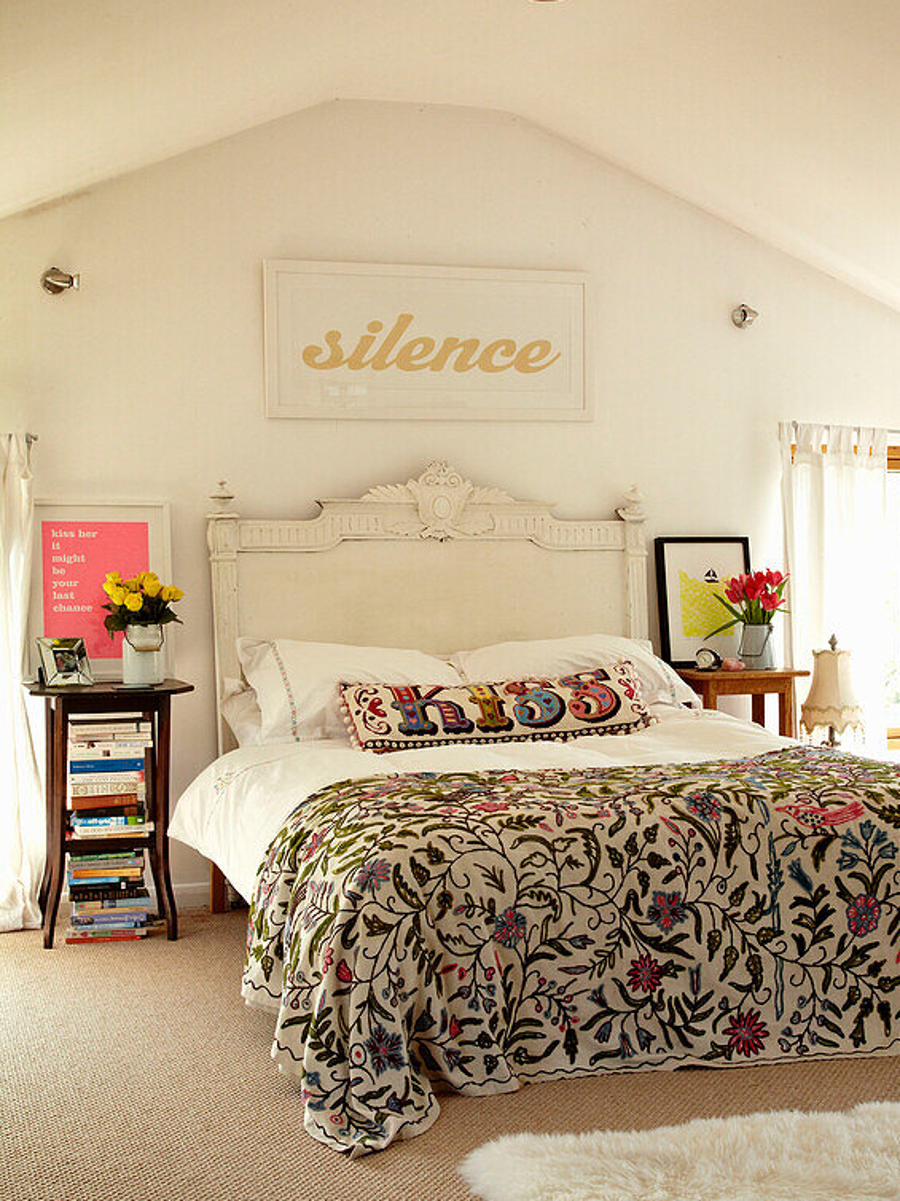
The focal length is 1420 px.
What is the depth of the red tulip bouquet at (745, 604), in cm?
555.9
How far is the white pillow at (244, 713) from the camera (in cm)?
489.1
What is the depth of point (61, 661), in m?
4.691
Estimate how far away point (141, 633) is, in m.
4.684
